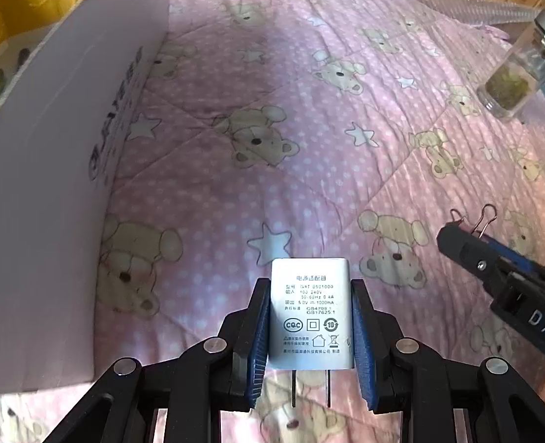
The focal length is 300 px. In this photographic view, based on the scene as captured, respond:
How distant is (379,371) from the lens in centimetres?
6.8

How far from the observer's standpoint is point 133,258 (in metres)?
0.163

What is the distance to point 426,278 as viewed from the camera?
194 mm

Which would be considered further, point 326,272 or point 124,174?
point 124,174

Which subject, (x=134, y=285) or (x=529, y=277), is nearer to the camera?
(x=529, y=277)

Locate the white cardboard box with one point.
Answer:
[41, 178]

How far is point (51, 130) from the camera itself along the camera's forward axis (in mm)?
83

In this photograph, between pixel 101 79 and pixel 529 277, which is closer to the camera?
pixel 529 277

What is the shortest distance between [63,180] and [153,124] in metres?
0.116

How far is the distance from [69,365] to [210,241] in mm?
107

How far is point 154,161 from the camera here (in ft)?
0.626

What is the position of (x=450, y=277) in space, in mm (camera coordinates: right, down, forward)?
(134, 45, 200)

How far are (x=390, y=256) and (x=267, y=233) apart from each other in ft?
0.282

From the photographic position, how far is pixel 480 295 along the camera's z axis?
19.8 centimetres

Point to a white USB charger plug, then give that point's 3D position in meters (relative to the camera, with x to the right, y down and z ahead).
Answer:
(310,321), at (0.013, 0.035, 0.101)

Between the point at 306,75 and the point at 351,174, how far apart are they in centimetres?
11.3

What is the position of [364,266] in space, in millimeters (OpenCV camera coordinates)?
(60, 29, 190)

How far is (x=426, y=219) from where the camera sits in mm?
218

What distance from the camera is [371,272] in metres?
0.189
